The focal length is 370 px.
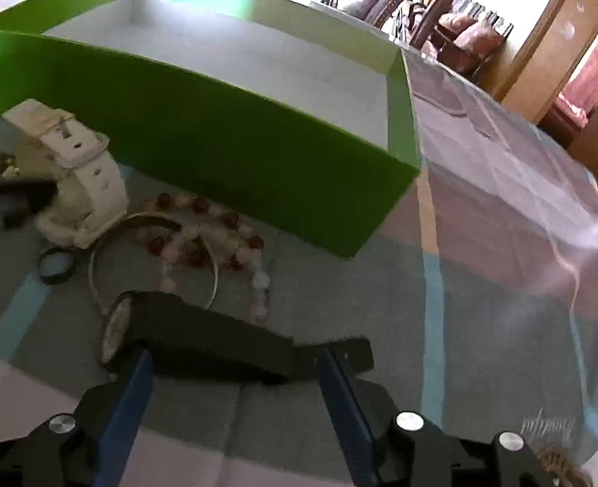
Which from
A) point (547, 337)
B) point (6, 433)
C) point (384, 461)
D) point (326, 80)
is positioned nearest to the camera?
point (384, 461)

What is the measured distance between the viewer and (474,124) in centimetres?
46.7

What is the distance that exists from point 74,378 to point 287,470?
9.9 cm

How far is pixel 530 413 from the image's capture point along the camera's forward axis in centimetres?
20.2

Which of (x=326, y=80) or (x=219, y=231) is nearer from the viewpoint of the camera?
(x=219, y=231)

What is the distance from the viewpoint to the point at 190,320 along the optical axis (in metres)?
0.129

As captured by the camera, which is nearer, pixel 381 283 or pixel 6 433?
pixel 6 433

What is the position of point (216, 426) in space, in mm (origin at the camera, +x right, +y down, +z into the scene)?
(-32, 76, 136)

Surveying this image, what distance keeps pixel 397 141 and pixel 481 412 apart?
173mm

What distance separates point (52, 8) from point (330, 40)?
0.806 ft

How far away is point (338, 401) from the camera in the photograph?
9.7 cm

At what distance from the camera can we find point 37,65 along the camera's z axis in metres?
0.148

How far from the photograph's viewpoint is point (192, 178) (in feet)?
0.640

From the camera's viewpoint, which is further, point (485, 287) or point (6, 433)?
point (485, 287)

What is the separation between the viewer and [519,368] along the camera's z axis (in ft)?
0.727

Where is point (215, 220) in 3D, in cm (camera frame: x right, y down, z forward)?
(-4.6, -1.3, 19.9)

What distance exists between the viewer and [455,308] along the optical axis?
0.230 metres

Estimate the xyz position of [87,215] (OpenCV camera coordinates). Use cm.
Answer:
(-8.8, -1.2, 13.4)

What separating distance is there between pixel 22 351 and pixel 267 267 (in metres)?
0.130

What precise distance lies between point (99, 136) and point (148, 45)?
0.223m

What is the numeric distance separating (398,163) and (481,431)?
163mm

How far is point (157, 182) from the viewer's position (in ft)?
0.656

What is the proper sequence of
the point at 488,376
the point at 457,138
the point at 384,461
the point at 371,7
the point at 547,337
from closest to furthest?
the point at 384,461
the point at 488,376
the point at 547,337
the point at 457,138
the point at 371,7
